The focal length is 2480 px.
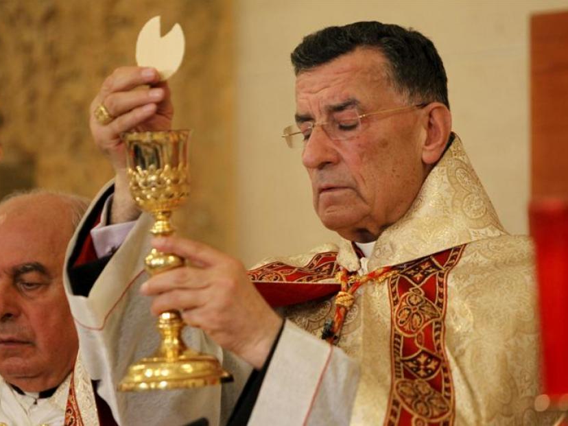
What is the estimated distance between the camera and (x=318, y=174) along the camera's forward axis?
650 cm

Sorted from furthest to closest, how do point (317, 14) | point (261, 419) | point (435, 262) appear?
1. point (317, 14)
2. point (435, 262)
3. point (261, 419)

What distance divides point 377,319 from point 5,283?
1549 mm

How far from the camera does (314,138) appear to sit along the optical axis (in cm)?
652

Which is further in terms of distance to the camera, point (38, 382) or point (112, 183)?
point (38, 382)

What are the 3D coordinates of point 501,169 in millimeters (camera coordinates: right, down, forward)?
(830, -165, 9476)

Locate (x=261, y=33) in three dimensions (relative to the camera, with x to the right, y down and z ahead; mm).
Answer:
(-97, -782, 10828)

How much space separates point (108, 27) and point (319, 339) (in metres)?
6.47

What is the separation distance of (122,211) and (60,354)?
1.48 meters

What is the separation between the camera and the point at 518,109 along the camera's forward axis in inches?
371

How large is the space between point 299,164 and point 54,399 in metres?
3.30

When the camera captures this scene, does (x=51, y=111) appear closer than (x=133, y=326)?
No

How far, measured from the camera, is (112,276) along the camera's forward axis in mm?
5911

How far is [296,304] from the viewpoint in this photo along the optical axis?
6785 millimetres

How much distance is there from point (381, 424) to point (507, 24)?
166 inches

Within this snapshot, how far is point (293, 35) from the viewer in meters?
10.6

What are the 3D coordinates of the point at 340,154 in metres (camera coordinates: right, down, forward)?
(0.15, -0.15, 6.54)

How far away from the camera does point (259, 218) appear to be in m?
10.9

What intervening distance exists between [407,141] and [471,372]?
1002 millimetres

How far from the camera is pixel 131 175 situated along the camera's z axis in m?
5.08

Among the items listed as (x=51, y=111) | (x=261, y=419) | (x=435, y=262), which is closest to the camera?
(x=261, y=419)

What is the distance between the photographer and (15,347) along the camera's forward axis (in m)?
7.36
